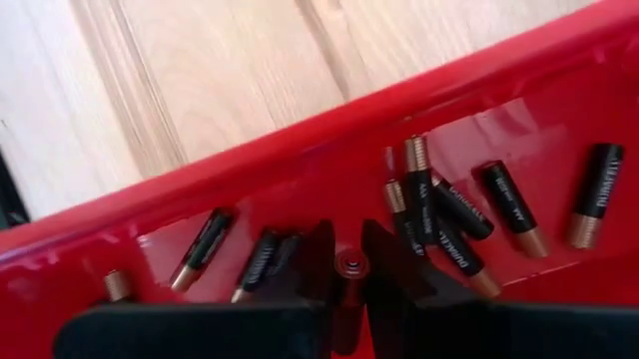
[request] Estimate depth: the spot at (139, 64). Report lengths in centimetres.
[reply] 15.0 centimetres
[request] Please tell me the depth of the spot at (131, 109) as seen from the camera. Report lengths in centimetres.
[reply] 15.2 centimetres
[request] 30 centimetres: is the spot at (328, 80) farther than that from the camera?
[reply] no
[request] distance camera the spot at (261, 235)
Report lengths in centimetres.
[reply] 14.2 centimetres
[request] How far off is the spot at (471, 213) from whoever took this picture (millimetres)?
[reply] 128 millimetres
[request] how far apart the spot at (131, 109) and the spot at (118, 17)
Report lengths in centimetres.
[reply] 4.3 centimetres
